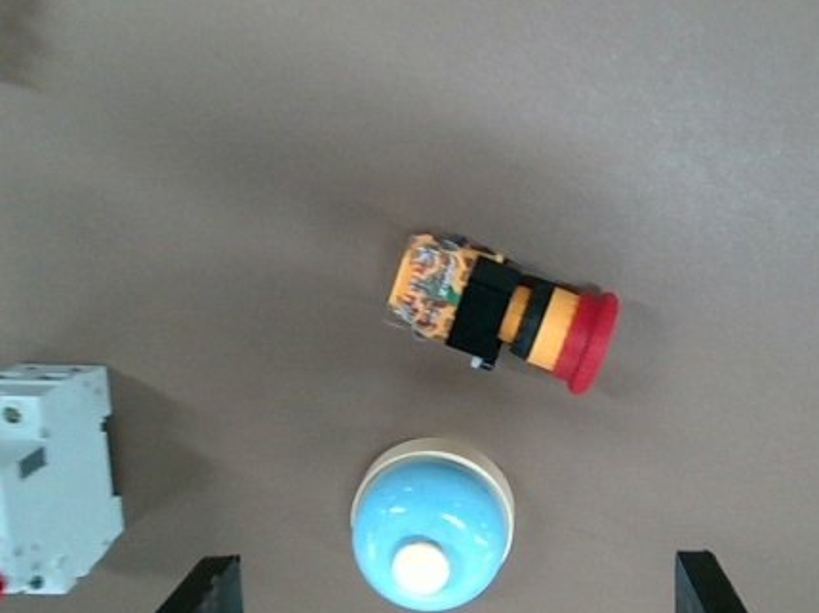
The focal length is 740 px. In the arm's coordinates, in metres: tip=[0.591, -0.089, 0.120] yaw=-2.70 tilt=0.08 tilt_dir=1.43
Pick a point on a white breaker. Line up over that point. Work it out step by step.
White breaker: pixel (10, 509)
Where the gripper would land: (491, 390)
Error right in the image ≈ -0.154 m
Error up in the image ≈ -0.021 m
Image right, in the arm's axes = (cos(yaw), sin(yaw)) = (cos(-2.70), sin(-2.70)) = (-0.904, -0.427)
Image up, in the arm's axes = (-sin(yaw), cos(yaw)) = (0.427, -0.904)
Move = error right * image right + error up * image up = -0.154 * (-0.904, -0.427) + (-0.021) * (0.427, -0.904) = (0.130, 0.085) m
Target = tip + move = (0.591, -0.089) + (0.130, 0.085) = (0.721, -0.004) m
Distance to move = sqrt(0.130^2 + 0.085^2) = 0.155 m
Lined up to begin with (within 0.02 m)? 0.155 >= 0.02, so no
